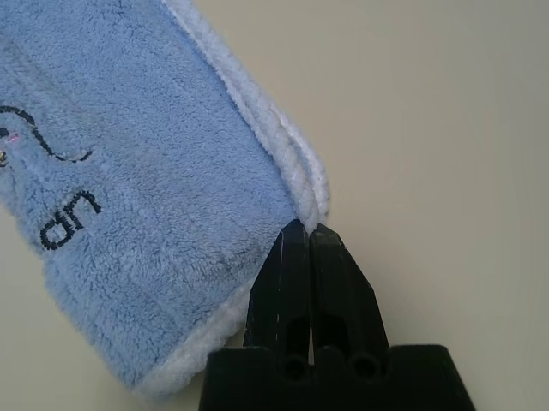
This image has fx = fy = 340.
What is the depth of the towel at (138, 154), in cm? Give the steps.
True size: about 9.9 cm
Edge pixels: (30, 245), (242, 68)
Apparent size = sqrt((242 - 30)^2 + (245 - 68)^2) = 276 px
Depth = focal length * true size / apparent size = 340 * 9.9 / 276 = 12.2 cm
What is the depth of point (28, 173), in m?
0.115
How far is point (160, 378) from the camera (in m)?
0.101
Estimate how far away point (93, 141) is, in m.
0.120
